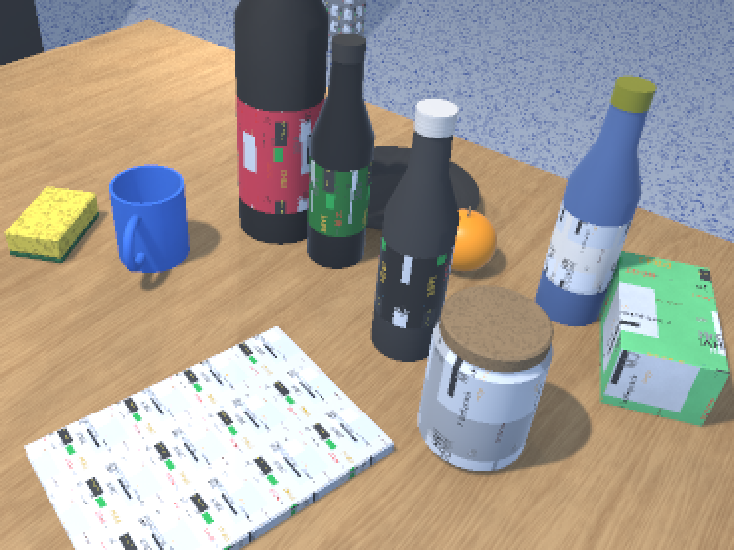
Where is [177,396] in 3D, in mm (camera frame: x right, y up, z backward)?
(-153, -98, -593)

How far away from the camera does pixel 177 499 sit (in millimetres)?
522

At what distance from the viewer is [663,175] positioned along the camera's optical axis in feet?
7.424

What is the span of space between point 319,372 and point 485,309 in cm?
16.3

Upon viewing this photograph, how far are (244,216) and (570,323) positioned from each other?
34.2 cm

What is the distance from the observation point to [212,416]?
0.581 m

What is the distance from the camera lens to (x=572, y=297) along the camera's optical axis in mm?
695

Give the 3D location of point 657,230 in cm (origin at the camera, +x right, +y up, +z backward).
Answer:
(32.2, 5.1, -85.4)

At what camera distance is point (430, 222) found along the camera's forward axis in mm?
571

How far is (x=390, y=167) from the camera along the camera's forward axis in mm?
904

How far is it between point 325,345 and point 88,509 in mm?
244

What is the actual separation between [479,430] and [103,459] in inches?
10.81

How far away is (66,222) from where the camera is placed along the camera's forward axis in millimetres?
729

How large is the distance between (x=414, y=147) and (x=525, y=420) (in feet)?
0.700

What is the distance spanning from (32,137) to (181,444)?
21.67 inches

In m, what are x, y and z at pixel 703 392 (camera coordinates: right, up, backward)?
(0.262, -0.091, -0.611)

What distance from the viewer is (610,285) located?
0.713m

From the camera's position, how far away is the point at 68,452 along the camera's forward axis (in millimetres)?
543
